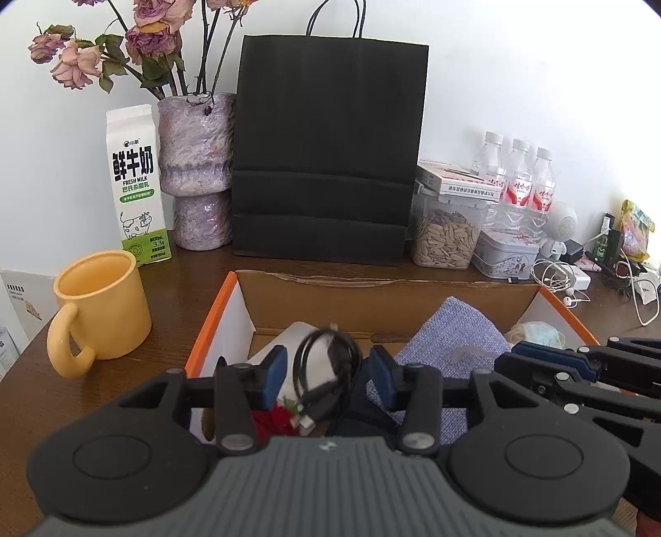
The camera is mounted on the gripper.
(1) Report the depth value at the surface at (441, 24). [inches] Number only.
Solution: 14.6
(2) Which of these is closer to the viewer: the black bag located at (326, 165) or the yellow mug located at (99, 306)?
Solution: yellow mug
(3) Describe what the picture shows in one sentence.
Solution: Black gripper jaws are in front of an open box holding a coiled cable and a bluish-grey cloth, with household items such as a mug, a milk carton, flowers, a bag and bottles on the table behind it.
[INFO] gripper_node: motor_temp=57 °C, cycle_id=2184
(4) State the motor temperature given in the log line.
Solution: 57 °C
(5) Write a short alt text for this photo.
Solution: A robot gripper faces an open box on a cluttered wooden table with a mug, a carton, a vase and a paper bag.
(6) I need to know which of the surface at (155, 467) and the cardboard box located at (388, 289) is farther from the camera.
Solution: cardboard box located at (388, 289)
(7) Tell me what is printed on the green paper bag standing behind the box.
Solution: The bag is black, with no visible print.
